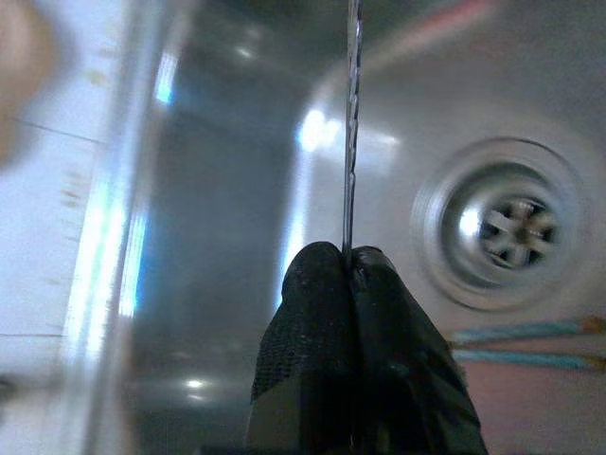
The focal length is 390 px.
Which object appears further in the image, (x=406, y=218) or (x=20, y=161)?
(x=20, y=161)

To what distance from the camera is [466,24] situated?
0.25m

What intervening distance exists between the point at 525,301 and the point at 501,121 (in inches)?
4.37

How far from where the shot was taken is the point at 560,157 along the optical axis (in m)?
0.21

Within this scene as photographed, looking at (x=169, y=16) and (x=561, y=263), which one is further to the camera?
(x=169, y=16)

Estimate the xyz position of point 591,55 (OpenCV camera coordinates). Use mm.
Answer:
(151, -92, 201)

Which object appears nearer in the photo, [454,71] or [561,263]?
[561,263]

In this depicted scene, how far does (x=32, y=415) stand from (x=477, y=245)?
38.8 centimetres

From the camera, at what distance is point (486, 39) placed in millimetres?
246

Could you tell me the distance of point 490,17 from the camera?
0.791 ft

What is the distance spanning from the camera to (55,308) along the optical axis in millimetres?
340

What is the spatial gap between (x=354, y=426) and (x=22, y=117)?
388 millimetres

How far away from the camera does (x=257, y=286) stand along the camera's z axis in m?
0.34

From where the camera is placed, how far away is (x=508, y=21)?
0.23 meters

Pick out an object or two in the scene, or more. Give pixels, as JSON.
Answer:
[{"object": "thin metal utensil", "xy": [353, 142]}]

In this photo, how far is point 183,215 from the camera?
310 millimetres

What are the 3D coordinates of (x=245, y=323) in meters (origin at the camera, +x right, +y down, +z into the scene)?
(-0.051, 0.080, 0.322)

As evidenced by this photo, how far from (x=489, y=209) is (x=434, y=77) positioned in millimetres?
106
